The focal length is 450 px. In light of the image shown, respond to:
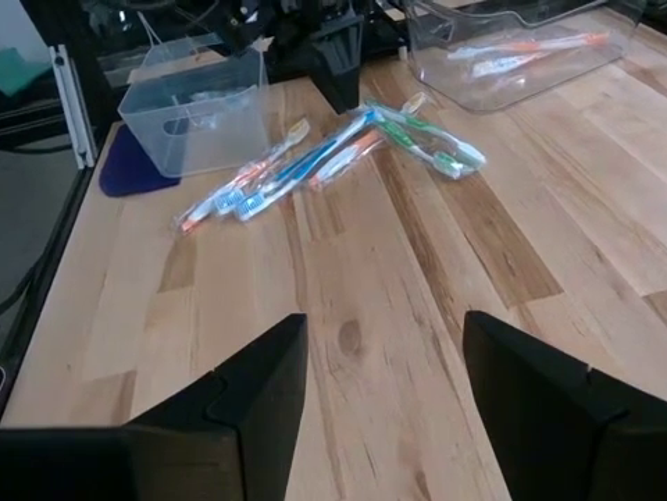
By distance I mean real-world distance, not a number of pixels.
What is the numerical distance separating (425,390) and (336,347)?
68mm

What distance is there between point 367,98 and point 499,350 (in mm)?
517

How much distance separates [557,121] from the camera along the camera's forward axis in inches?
17.81

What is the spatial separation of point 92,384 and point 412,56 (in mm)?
527

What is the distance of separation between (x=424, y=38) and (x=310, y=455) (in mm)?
530

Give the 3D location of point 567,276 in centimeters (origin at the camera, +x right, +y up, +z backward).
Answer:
(16.8, -1.9, -31.6)

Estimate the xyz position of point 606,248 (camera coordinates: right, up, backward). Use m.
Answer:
(0.205, 0.001, -0.327)

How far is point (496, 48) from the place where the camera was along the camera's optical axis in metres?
0.561

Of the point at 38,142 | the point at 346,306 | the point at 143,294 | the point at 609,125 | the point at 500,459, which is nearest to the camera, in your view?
the point at 500,459

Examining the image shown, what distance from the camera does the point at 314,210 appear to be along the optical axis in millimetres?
420

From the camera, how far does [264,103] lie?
1.681 feet

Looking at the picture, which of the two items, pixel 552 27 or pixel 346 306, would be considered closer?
pixel 346 306

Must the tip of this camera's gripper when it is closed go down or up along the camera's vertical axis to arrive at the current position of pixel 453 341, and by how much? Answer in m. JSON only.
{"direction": "down", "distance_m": 0.042}

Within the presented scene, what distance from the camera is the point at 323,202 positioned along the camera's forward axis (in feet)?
1.398

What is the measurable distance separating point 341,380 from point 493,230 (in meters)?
0.175

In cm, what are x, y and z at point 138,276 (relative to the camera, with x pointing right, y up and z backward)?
(-17.0, -2.2, -39.9)

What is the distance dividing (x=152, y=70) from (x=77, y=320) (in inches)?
13.36

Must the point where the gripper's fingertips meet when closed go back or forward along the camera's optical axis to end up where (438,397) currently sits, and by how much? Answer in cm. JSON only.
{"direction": "forward", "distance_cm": 16.3}

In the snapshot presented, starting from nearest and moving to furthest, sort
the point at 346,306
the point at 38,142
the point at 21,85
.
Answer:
1. the point at 346,306
2. the point at 38,142
3. the point at 21,85

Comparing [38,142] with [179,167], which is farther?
[38,142]

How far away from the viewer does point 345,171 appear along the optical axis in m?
0.455

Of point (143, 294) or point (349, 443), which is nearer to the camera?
point (349, 443)

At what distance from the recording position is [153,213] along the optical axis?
0.462 meters

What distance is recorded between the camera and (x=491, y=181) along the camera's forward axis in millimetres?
404

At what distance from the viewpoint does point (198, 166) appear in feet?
1.584

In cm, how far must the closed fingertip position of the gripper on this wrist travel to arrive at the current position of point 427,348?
19.9

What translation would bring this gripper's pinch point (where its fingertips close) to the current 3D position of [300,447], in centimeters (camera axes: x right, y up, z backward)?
(-3.4, -9.7, -15.7)
